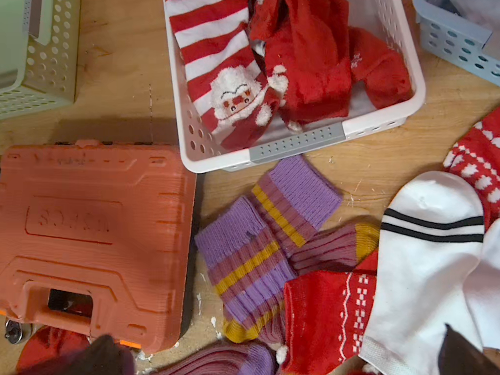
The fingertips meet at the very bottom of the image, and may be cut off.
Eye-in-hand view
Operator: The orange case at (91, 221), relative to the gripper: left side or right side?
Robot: left
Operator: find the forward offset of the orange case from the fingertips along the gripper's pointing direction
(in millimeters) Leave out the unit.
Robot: 230
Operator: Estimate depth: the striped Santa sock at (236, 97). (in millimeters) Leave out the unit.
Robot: 336
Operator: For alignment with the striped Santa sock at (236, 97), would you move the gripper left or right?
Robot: left
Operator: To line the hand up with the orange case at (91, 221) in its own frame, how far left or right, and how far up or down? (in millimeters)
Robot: left 206 and down 124
